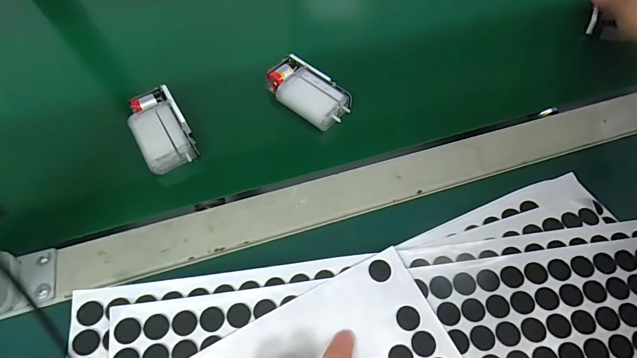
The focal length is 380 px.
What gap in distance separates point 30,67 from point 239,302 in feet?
1.74

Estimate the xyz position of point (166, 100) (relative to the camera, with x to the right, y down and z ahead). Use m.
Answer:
(-0.134, -0.070, 0.333)

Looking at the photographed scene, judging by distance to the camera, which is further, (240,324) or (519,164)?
(519,164)

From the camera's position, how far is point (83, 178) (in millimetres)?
655

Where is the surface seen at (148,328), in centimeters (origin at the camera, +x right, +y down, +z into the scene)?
(-10.4, 9.2, 23.0)

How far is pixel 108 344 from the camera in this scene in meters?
0.23

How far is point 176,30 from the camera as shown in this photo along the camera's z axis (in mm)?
745

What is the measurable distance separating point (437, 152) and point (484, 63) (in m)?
0.46

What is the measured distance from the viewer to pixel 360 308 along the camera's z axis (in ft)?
0.78

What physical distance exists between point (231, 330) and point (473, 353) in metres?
0.15

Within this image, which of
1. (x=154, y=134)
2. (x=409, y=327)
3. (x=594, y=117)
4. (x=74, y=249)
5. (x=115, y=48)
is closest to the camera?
(x=409, y=327)

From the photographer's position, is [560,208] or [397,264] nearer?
[397,264]

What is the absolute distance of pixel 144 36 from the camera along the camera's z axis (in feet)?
2.30

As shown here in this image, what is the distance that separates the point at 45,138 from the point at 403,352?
0.62m

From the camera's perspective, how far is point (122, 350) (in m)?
0.22

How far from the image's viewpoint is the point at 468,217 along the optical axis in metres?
0.28

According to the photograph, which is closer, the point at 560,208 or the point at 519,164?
the point at 560,208

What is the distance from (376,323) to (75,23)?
642 millimetres

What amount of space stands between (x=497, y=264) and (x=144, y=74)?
0.70 m

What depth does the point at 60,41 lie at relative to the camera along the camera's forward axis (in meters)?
0.57

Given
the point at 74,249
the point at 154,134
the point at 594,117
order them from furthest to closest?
the point at 594,117
the point at 154,134
the point at 74,249

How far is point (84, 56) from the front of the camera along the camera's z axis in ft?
2.02

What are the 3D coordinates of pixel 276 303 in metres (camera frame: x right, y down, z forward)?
(-0.027, 0.080, 0.241)
